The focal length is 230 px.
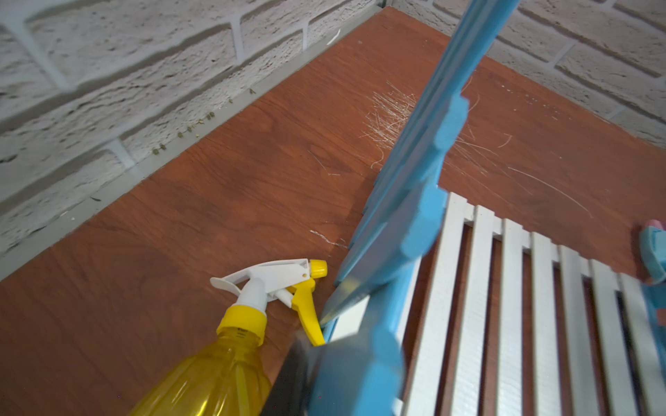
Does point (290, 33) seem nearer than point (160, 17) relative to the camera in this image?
No

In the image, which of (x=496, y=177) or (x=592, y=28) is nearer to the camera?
(x=496, y=177)

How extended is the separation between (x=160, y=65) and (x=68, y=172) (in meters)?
0.12

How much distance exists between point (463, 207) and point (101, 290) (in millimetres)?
345

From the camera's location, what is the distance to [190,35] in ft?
0.74

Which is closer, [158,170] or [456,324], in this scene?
[456,324]

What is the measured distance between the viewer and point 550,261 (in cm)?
23.7

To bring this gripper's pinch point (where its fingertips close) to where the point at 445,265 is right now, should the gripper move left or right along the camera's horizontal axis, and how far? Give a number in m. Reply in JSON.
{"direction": "right", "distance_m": 0.113}

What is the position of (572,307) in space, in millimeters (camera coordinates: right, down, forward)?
(230, 81, 218)

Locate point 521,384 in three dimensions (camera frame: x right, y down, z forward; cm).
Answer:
(16.0, 13.1, 19.2)

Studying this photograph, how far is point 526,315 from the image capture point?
0.22m

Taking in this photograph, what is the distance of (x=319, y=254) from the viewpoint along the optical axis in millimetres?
222

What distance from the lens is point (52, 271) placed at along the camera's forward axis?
0.619 ft

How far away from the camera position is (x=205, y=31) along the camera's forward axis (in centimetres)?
23.5

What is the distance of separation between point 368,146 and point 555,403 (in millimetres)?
275

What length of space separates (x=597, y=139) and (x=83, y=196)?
0.67m

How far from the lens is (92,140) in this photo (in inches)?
8.01

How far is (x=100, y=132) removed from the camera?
0.20 m

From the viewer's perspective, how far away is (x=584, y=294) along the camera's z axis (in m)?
0.23

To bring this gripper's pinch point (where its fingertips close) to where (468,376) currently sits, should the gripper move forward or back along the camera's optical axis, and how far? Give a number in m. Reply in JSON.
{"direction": "forward", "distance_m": 0.088}

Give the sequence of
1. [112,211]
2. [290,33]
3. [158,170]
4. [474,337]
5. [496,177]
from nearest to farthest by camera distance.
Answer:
[474,337], [112,211], [158,170], [496,177], [290,33]

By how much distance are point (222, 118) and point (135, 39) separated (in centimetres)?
10.4

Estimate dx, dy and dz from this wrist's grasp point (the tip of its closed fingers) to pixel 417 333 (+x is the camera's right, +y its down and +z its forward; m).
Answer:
(0.076, 0.045, 0.105)

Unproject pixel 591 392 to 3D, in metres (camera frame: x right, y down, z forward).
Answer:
(0.214, 0.135, 0.189)

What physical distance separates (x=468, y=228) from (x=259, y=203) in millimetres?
226

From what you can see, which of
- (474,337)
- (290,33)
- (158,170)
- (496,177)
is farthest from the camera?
(290,33)

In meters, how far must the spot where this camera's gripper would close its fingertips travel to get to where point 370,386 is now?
0.06
